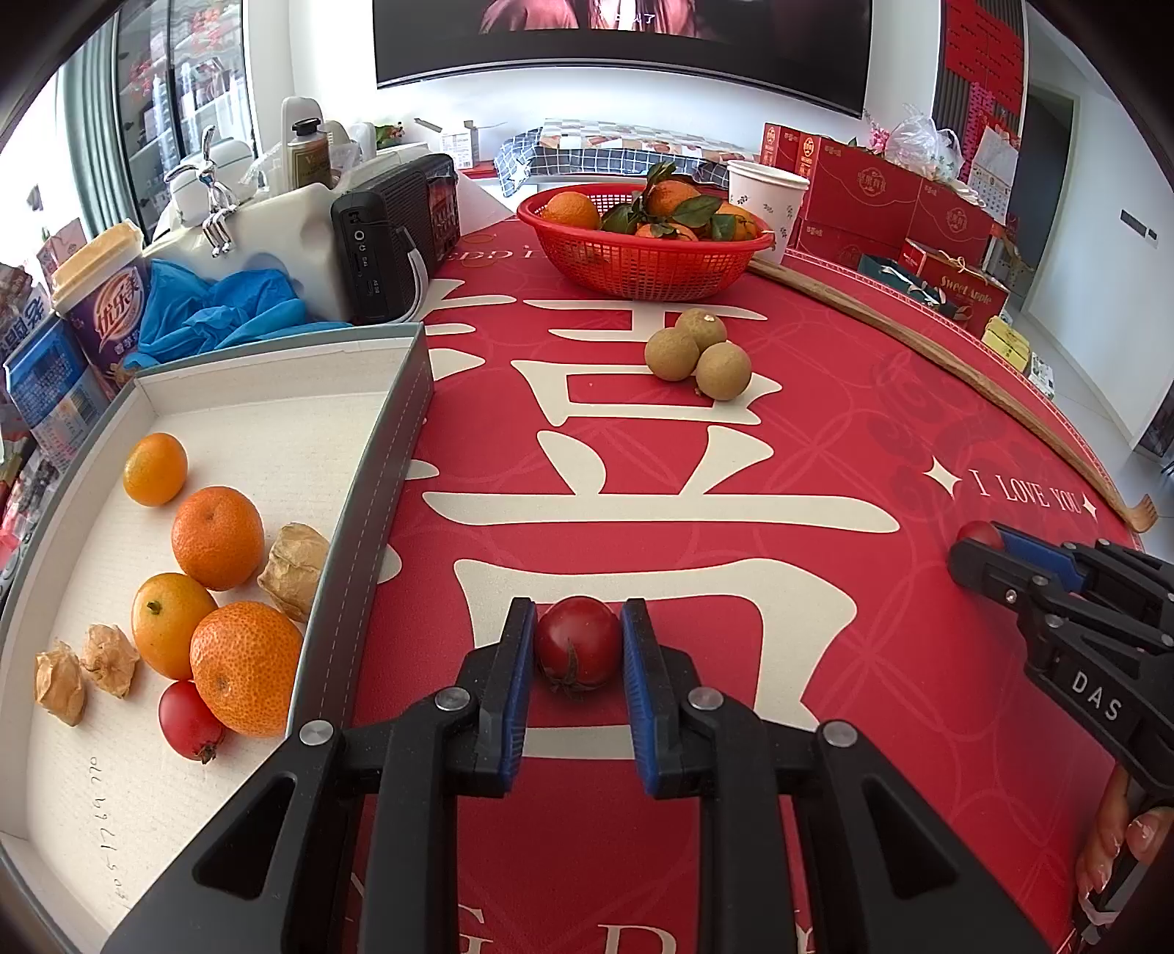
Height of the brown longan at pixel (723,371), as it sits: 23 millimetres.
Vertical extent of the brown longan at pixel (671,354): 22 millimetres.
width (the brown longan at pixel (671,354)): 23 millimetres.
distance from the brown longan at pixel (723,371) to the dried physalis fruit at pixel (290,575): 175 millimetres.
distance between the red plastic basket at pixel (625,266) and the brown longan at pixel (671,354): 76 millimetres.
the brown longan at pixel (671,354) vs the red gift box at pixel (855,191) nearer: The brown longan.
